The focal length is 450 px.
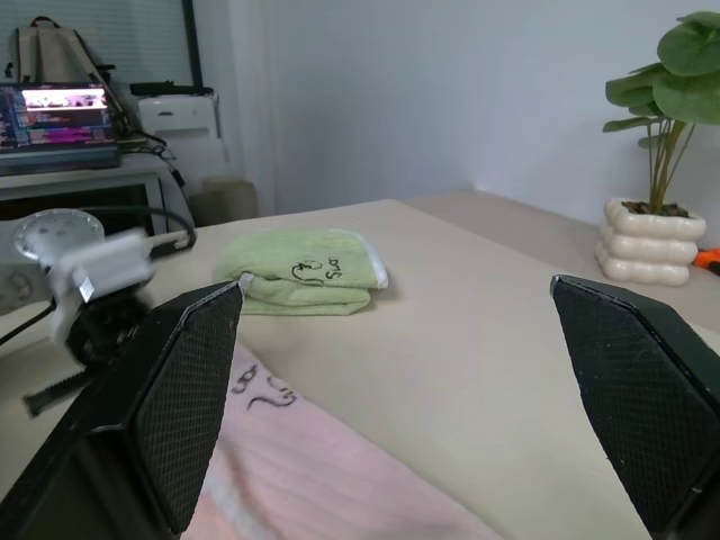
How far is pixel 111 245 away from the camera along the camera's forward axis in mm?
283

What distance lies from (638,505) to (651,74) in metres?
0.51

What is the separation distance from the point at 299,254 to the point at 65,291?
22.6 cm

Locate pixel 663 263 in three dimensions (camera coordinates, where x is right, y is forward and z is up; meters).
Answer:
(0.347, 0.499, 0.006)

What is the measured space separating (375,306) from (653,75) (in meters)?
0.36

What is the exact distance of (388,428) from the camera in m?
0.29

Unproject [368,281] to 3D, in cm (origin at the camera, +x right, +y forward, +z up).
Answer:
(1.2, 43.3, -1.2)

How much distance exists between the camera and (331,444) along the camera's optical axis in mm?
275

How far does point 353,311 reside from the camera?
438mm

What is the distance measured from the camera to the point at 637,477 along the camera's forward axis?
0.07 metres

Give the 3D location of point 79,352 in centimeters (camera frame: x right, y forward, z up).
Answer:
(-18.1, 28.8, -5.5)

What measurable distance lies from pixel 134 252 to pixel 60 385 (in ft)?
0.37

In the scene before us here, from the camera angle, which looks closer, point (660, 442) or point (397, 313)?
point (660, 442)

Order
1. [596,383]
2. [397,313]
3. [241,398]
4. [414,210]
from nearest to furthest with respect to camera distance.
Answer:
[596,383], [241,398], [397,313], [414,210]

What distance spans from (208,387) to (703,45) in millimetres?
523

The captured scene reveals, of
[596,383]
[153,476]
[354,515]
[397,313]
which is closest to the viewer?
[153,476]

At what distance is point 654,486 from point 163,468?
7.4cm

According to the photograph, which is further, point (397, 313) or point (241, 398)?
point (397, 313)

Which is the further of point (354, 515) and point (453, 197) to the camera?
point (453, 197)

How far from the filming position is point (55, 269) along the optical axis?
11.32 inches

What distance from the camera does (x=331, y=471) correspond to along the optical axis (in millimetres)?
254

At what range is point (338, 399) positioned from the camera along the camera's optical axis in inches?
12.52

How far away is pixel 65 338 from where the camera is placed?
11.53 inches
